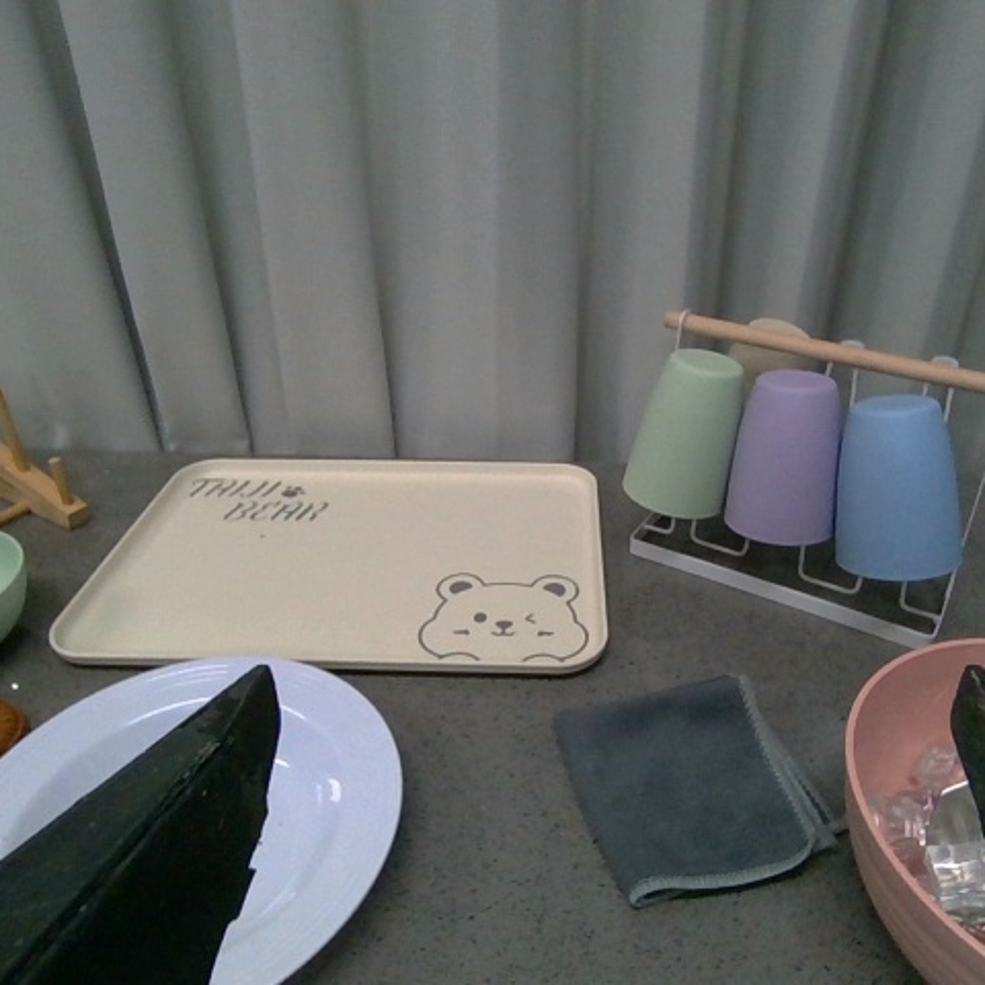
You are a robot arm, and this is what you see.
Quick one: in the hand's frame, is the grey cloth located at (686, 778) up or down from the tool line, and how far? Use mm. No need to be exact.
291 millimeters down

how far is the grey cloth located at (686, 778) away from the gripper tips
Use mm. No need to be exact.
385 millimeters

